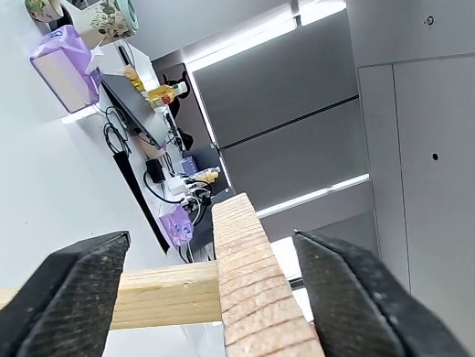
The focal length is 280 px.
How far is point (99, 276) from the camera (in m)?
0.080
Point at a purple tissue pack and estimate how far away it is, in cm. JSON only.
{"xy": [61, 58], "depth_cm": 43.5}
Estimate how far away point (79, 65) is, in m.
0.455
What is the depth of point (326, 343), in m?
0.075
